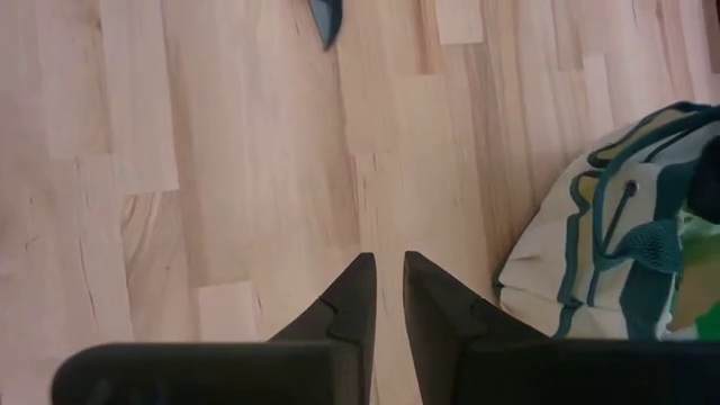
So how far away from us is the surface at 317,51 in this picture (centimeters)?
30.8
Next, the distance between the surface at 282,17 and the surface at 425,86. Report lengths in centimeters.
13.4
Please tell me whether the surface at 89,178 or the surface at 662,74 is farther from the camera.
surface at 662,74
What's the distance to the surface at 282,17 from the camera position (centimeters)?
30.5
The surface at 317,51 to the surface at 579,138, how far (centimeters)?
25.1
